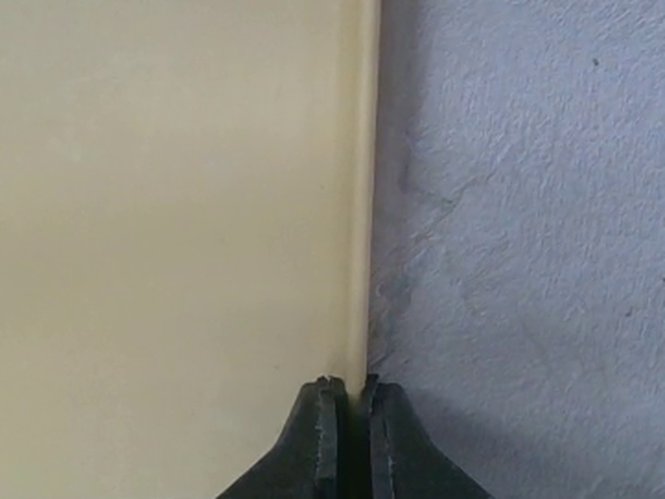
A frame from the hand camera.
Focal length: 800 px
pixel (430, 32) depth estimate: 14.5 cm
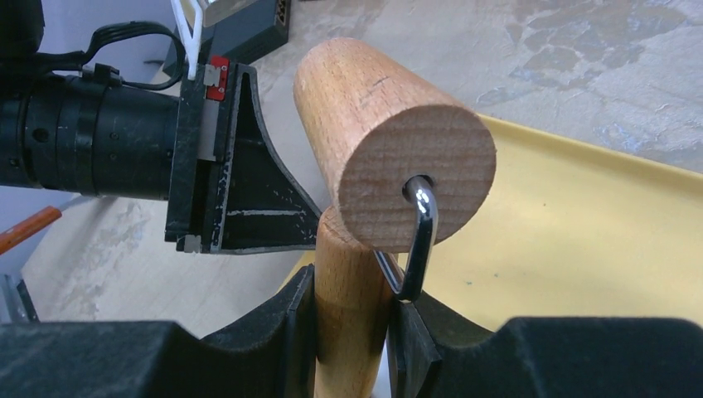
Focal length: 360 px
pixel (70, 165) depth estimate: 15.8 cm
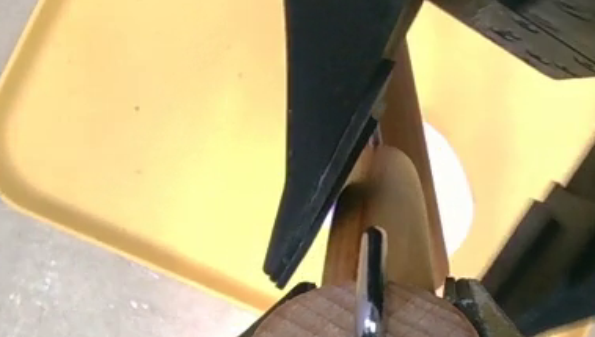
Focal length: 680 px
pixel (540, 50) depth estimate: 13.8 cm
